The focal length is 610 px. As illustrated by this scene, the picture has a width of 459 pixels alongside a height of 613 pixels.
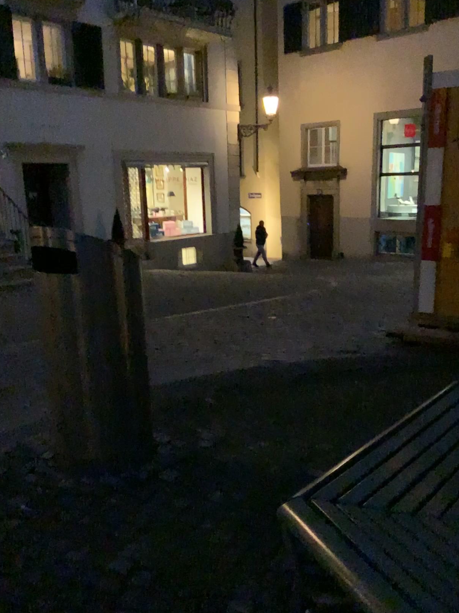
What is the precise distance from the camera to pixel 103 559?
223 centimetres

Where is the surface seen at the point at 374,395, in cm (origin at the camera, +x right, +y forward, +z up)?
(96, 399, -59)

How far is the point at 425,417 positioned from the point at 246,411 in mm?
1519

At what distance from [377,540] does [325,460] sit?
143cm

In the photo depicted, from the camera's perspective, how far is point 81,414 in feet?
9.45

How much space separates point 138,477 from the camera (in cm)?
286

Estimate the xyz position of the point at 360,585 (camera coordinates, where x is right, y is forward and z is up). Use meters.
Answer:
(0.31, 1.40, -0.65)

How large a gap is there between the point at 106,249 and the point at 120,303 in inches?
10.0

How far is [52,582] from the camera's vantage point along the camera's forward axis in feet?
6.92

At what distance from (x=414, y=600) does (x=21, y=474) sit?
2063mm

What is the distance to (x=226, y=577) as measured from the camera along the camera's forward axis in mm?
2081

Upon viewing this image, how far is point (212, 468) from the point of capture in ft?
9.77

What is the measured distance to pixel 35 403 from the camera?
408cm

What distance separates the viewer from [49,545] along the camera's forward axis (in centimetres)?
232

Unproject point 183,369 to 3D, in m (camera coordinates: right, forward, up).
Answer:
(-0.36, 4.69, -0.49)

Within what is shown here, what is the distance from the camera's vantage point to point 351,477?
6.40 ft
